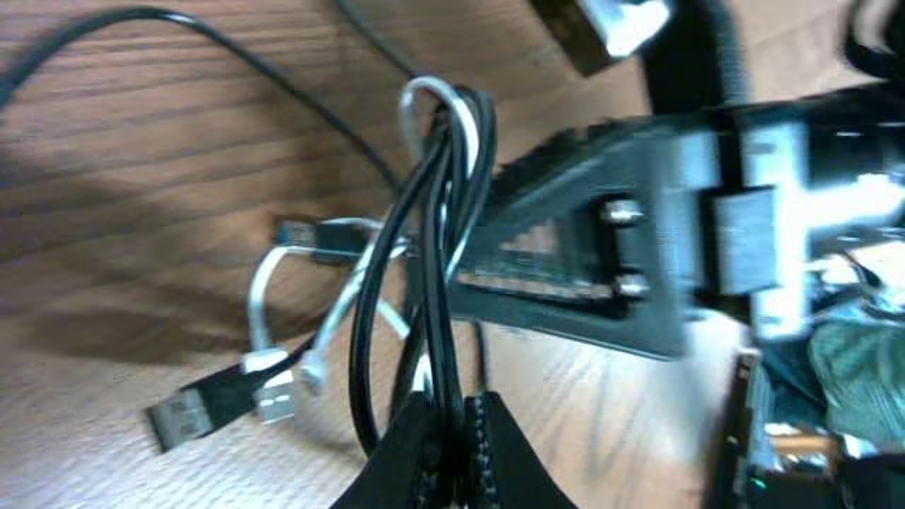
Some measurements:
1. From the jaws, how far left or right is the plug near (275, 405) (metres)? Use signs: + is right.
-0.067
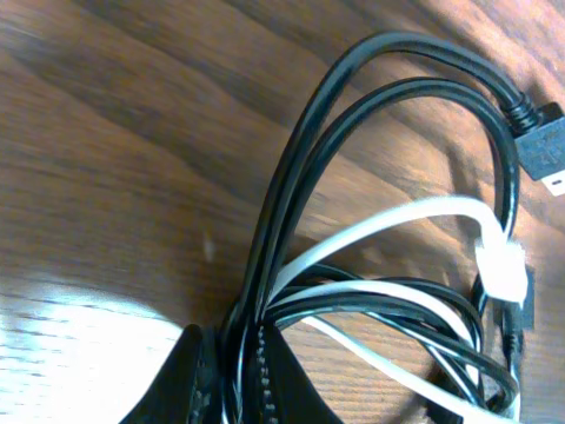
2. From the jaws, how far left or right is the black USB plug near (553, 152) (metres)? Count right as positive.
+0.094
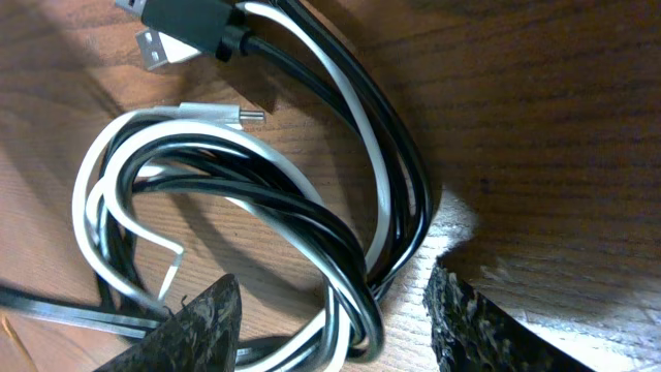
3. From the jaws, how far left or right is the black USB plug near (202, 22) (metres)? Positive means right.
-0.034
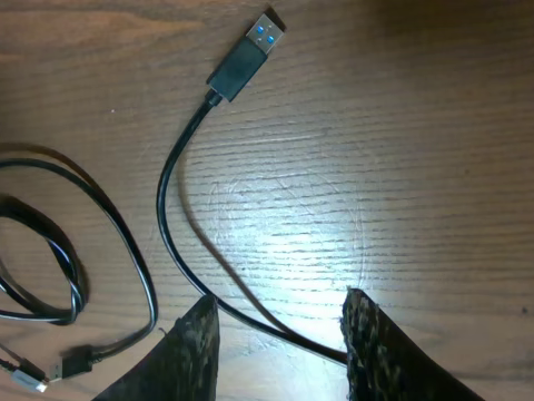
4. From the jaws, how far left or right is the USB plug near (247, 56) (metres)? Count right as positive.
-0.012
